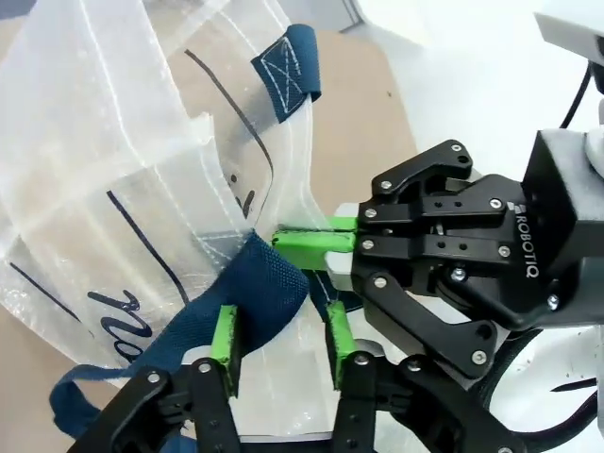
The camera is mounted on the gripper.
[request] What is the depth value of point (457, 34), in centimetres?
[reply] Close to 111.6 cm.
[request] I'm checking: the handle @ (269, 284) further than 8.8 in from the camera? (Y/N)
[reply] N
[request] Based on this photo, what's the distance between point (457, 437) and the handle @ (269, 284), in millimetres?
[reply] Best guess: 88 mm.
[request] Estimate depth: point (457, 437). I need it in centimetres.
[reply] Around 7.2 cm.
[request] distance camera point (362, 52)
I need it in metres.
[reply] It's about 0.704 m away.
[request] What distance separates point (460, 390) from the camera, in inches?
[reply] Approximately 3.5 in.
